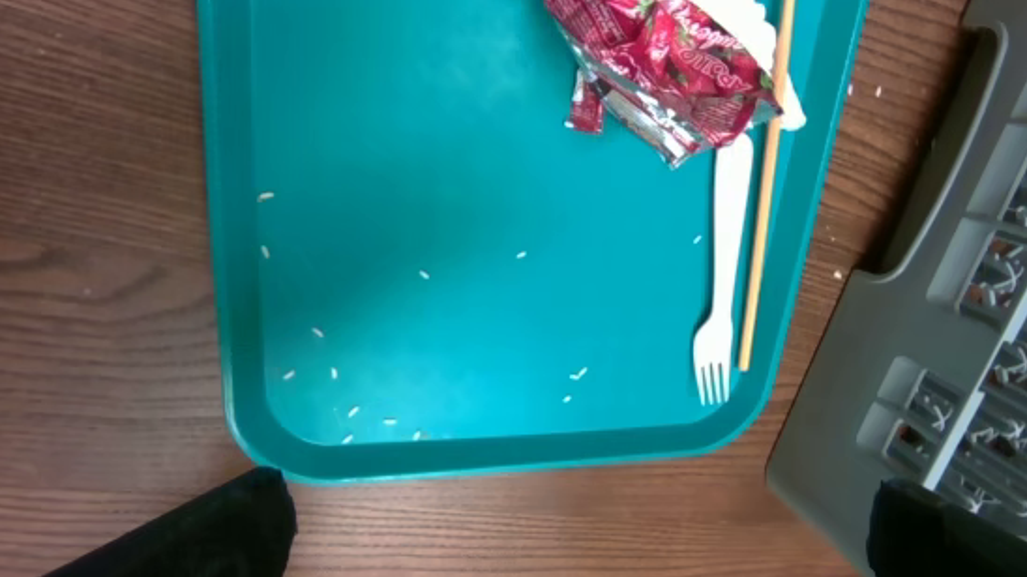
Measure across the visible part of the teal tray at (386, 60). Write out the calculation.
Actual span ≈ 30.1 cm
Edge pixels: (210, 215), (814, 215)
Span in pixels = 814 − 210 = 604 px
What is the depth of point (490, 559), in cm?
38.0
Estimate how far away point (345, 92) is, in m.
0.263
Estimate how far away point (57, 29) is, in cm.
22.9
